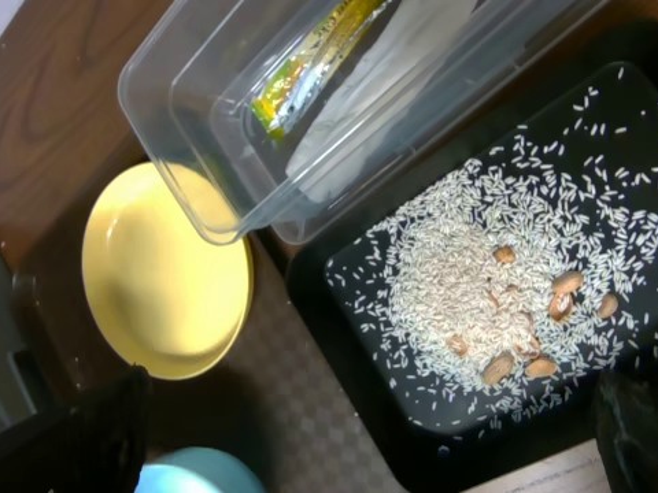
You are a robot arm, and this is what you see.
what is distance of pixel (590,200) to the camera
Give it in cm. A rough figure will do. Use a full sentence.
From where the picture was taken, pixel (590,200) is about 26 centimeters away.
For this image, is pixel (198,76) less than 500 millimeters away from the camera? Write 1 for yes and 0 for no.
1
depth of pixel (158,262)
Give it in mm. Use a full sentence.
From where the picture was taken, pixel (158,262) is about 414 millimeters away.
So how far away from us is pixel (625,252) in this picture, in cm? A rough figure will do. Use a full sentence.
From the viewpoint of this photo, pixel (625,252) is 25 centimeters away.
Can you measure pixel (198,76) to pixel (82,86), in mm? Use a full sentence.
The straight-line distance between pixel (198,76) and pixel (82,86) is 206 millimeters.
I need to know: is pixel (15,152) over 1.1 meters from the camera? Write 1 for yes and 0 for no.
0
